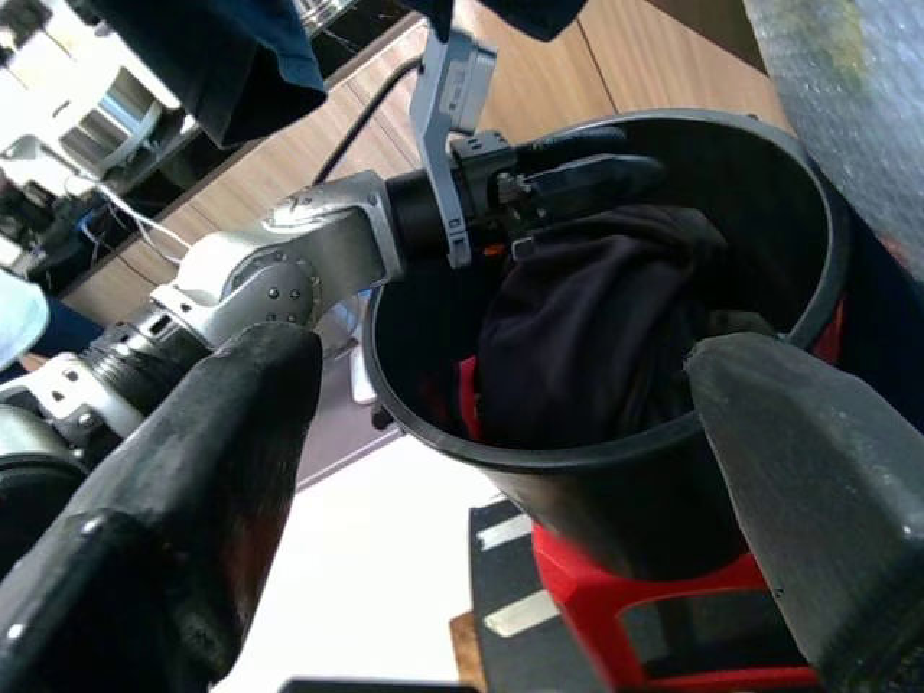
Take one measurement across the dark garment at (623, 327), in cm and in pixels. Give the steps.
Real span ≈ 16.4 cm
Opposite edges: (482, 327), (708, 327)
Apparent span = 708 - 482 = 226 px
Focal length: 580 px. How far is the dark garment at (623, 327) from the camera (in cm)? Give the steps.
Distance = focal length · real span / apparent span = 580 · 16.4 / 226 = 42.1 cm
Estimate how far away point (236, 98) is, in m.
0.50
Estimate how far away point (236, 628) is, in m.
0.07
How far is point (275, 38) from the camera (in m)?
0.49
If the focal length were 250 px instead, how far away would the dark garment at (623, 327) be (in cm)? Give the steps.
Distance = focal length · real span / apparent span = 250 · 16.4 / 226 = 18.1 cm
